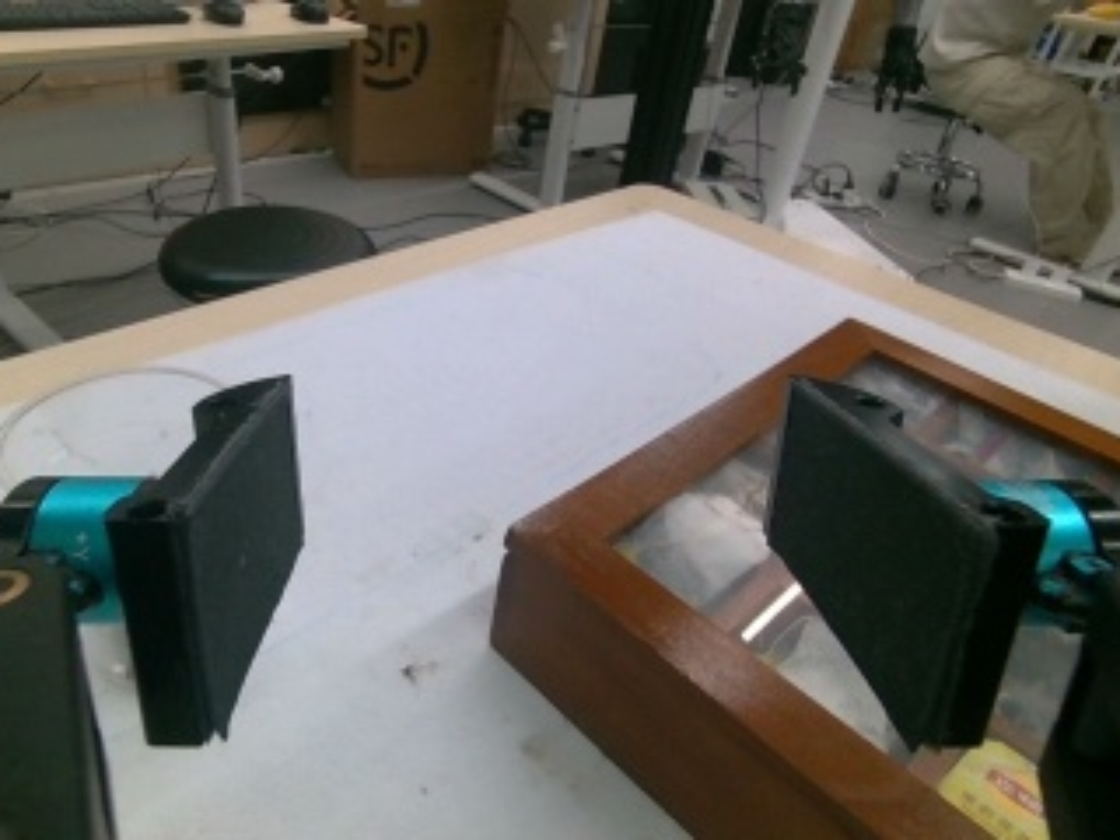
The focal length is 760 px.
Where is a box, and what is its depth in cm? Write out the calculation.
Pixel: (414, 78)
Opposite edges: (334, 89), (495, 89)
Size in pixels = 495 - 334 = 161 px
Physical size ≈ 55.5 cm
Distance from the camera = focal length * physical size / size in pixels = 760 * 55.5 / 161 = 262.0 cm
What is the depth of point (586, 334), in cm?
49.3
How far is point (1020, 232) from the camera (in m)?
2.821
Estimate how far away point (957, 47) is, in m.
2.514
